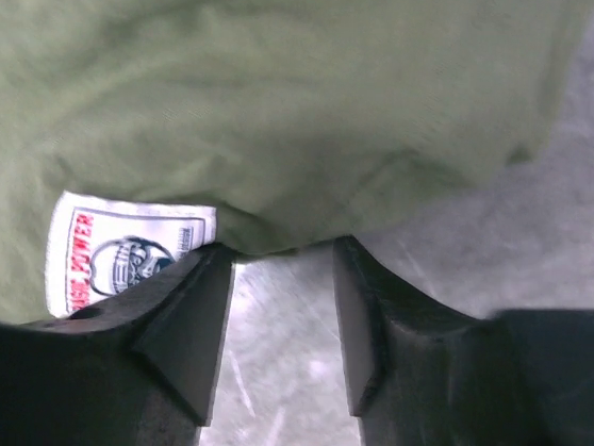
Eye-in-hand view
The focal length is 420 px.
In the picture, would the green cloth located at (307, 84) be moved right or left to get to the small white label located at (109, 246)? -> left
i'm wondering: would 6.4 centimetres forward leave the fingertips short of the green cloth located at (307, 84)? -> nope
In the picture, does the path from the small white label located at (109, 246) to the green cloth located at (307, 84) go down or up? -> up
